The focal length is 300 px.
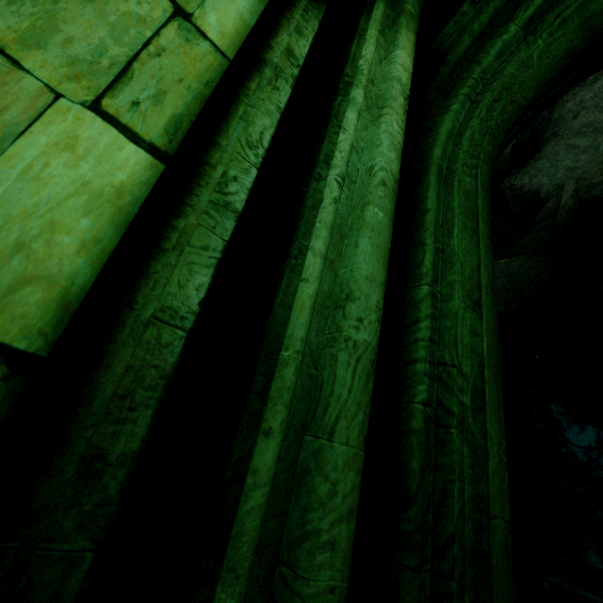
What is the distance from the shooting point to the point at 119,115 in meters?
1.00

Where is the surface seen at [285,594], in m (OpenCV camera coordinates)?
(-0.04, 0.64, 0.66)

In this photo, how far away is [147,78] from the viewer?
1.10 metres

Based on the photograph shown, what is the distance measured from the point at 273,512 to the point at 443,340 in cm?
98

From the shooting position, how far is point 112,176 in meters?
0.95

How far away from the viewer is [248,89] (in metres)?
1.33

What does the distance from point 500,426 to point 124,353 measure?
136 cm

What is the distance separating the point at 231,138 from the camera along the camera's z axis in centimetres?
121

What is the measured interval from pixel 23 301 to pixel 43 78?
67 centimetres

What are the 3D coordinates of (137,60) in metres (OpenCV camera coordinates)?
(-0.59, -0.87, 1.09)

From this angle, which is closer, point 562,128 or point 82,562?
point 82,562

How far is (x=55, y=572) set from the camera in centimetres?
66

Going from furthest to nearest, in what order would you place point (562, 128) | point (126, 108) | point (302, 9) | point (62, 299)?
point (562, 128)
point (302, 9)
point (126, 108)
point (62, 299)

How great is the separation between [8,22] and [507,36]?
2400 millimetres

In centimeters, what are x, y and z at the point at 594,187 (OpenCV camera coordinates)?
(741, -289, 762)

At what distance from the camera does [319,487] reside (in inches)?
28.4

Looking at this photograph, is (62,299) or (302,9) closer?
(62,299)

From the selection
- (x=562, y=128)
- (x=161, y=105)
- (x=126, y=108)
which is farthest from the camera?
(x=562, y=128)

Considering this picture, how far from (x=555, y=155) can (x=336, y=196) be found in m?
13.5

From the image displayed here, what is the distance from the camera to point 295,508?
743 millimetres

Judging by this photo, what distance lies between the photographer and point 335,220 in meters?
1.13

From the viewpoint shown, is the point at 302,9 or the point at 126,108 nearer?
the point at 126,108

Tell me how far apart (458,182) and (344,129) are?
2.72 ft
